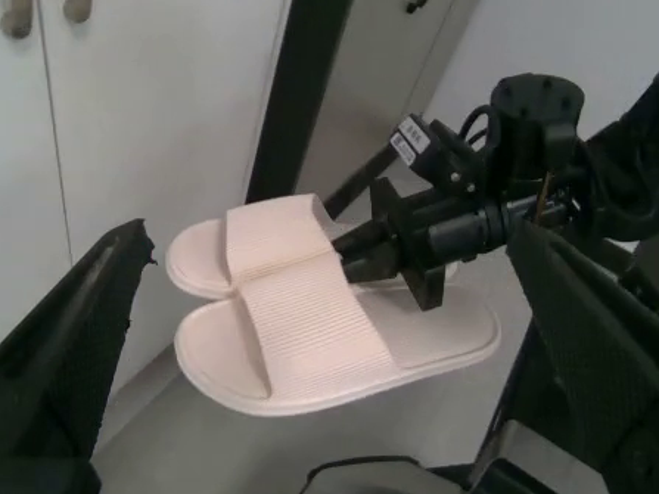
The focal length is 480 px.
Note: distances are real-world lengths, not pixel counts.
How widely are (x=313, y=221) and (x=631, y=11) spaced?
3.597ft

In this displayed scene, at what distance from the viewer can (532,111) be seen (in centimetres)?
32.1

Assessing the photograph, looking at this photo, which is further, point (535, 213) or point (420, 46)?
point (420, 46)

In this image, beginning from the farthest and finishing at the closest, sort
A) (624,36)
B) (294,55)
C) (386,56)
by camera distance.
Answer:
(624,36) > (386,56) > (294,55)

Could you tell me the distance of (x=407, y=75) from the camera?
1.037 m

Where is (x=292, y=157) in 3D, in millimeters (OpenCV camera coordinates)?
(-47, -112, 599)

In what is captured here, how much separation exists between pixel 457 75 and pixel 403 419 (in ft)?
3.016

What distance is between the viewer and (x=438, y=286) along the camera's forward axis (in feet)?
1.162

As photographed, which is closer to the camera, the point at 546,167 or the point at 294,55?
the point at 546,167

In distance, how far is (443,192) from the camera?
1.155 feet

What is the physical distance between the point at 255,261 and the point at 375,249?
9.0 centimetres

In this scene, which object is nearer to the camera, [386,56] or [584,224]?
[584,224]

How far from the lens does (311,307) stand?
1.080 ft

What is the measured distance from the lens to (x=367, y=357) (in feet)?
1.021

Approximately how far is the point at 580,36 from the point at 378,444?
102.6cm

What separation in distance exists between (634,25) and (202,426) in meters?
1.220

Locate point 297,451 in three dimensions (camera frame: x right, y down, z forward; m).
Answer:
(-0.052, 0.321, 0.741)

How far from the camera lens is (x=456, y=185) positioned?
0.345 meters

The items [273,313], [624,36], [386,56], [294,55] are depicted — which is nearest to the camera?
[273,313]

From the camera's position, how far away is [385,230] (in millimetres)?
362

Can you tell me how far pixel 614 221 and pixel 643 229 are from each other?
0.84 inches

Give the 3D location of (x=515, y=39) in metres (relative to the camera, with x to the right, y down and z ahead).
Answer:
(0.454, -0.511, 1.216)

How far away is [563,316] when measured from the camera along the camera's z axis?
105 mm
